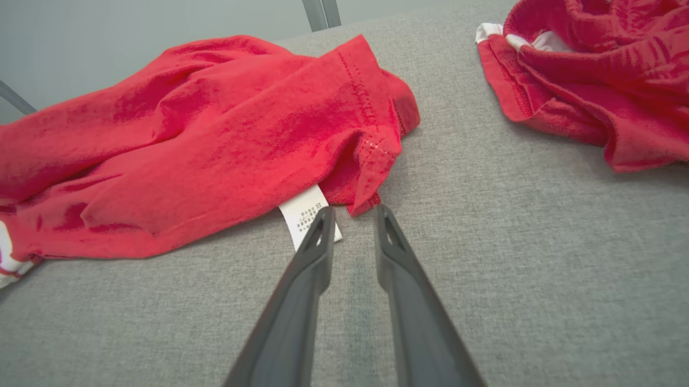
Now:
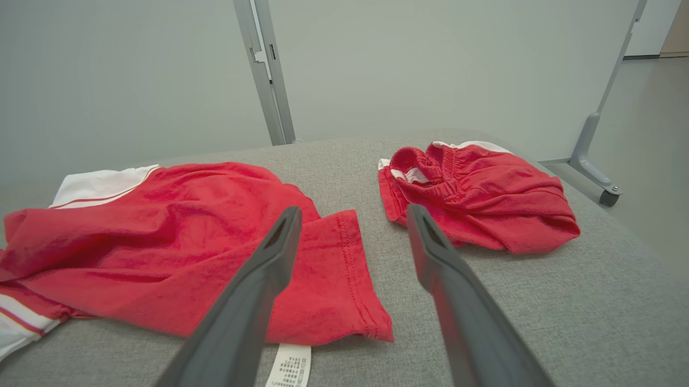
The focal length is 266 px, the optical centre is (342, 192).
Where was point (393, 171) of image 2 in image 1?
[511, 37]
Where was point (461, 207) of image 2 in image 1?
[677, 90]
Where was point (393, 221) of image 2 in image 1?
[516, 122]
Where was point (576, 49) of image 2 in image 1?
out of view
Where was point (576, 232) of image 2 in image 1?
out of view
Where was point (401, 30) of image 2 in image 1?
out of view
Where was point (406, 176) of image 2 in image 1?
[534, 45]
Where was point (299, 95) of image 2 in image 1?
out of view
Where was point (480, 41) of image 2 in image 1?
out of view
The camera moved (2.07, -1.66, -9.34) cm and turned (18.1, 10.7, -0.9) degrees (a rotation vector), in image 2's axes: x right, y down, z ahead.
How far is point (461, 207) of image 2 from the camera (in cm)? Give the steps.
In image 1: (677, 90)
Lens distortion: too large to triangulate
Estimated depth ≈ 23.2 cm
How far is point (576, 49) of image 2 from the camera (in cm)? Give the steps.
In image 1: out of view, so can't triangulate
Estimated depth ≈ 71.1 cm
